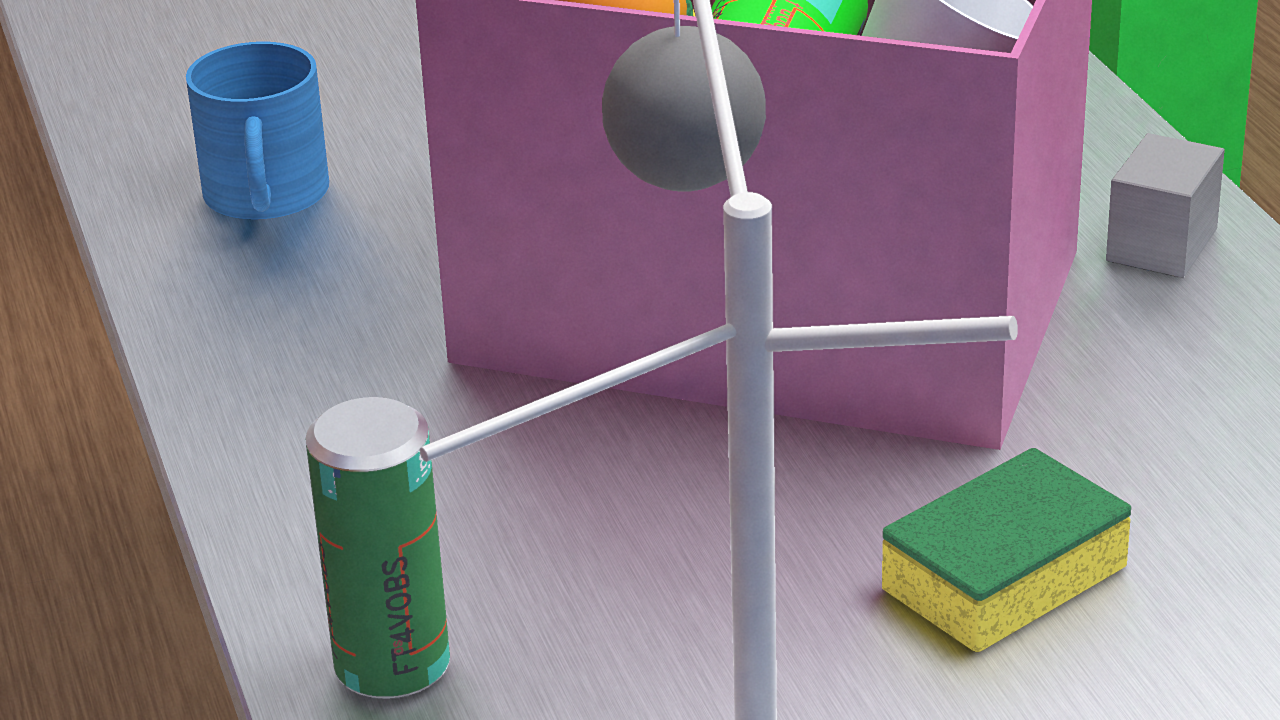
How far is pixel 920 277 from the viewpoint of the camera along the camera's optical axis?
1335 mm

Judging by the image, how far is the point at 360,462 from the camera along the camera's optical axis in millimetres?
1156

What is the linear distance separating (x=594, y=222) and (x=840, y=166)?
13.8 centimetres

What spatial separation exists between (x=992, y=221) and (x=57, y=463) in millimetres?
1408

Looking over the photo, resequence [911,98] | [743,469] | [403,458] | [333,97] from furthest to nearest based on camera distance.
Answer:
[333,97], [911,98], [403,458], [743,469]

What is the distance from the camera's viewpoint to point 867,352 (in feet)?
4.49

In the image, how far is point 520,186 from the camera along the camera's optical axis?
4.537 ft

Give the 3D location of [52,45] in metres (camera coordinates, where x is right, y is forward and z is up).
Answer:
(-0.386, 1.795, 0.207)

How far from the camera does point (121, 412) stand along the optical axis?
8.466 feet

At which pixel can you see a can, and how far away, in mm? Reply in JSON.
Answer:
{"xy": [379, 547], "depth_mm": 1178}

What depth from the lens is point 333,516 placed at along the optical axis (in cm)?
117.5

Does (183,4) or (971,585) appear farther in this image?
(183,4)

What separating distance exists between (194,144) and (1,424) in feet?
3.19

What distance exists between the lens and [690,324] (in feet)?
4.58

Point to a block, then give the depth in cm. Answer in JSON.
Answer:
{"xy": [1164, 205], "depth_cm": 148.6}

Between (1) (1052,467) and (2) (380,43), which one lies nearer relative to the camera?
(1) (1052,467)

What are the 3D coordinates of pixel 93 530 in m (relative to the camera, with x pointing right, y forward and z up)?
(-0.485, 2.425, -0.151)

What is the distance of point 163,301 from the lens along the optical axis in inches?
59.94

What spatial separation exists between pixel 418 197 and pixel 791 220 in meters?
0.34
